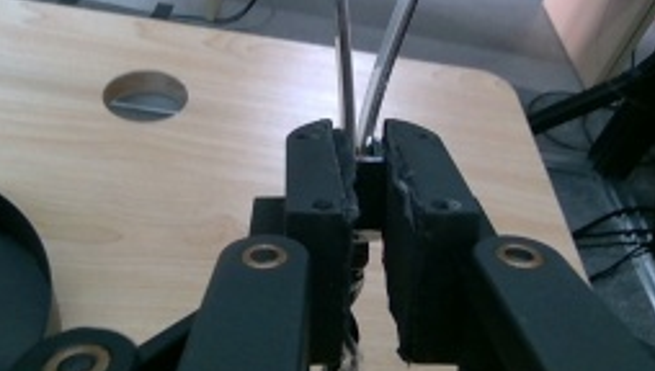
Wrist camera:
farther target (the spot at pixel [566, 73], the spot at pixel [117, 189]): The spot at pixel [566, 73]
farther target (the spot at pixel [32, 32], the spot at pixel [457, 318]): The spot at pixel [32, 32]
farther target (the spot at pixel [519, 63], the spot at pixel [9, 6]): The spot at pixel [519, 63]
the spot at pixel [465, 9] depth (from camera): 1.92 m
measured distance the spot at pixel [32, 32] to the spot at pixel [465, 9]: 1.78 m
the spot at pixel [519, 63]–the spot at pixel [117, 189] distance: 1.66 m
